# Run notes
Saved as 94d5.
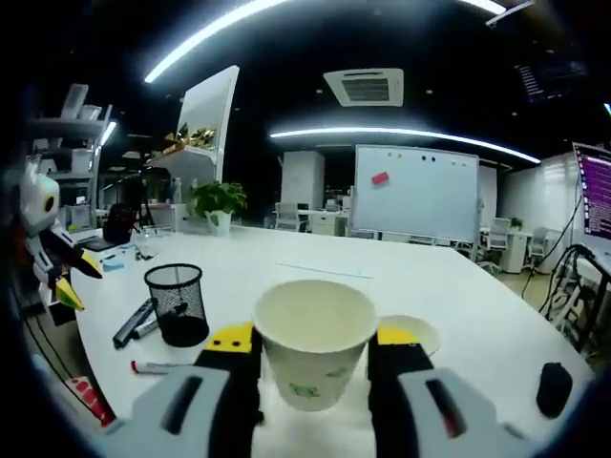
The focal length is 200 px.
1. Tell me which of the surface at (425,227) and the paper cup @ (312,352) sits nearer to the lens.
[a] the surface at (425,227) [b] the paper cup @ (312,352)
[b]
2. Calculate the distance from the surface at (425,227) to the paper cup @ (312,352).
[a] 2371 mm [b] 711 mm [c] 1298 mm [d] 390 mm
[c]
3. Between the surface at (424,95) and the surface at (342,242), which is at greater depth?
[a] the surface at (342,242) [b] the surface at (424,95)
[b]
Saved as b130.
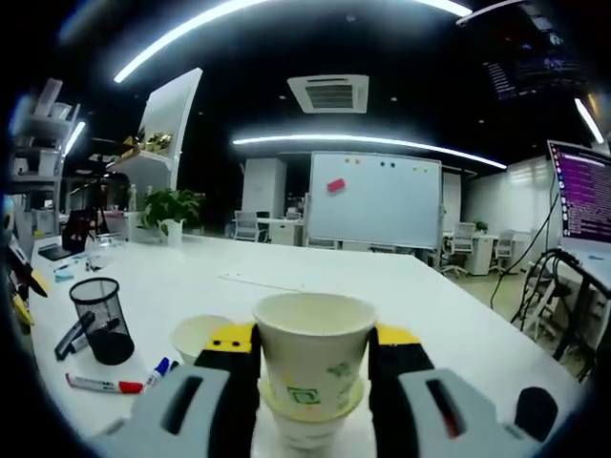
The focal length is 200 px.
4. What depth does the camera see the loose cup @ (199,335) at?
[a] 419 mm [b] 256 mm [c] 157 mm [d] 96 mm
[c]
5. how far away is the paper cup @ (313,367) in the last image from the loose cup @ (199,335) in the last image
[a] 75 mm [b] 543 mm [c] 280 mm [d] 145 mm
[d]
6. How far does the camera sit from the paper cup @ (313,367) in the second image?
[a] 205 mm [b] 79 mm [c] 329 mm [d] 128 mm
[b]
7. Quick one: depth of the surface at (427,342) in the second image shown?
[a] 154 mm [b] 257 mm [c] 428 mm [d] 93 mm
[b]
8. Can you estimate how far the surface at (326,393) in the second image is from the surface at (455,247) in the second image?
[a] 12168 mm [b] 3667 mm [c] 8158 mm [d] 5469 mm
[b]
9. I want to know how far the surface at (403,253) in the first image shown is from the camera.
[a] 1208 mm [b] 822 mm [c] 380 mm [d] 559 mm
[b]
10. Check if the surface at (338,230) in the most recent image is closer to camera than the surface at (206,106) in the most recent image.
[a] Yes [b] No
[a]
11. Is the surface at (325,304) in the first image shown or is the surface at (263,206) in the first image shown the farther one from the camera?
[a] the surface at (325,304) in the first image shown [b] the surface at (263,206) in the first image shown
[b]
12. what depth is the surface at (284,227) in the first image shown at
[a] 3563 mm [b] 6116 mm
[a]
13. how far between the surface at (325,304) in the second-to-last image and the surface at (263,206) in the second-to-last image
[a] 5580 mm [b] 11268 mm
[a]
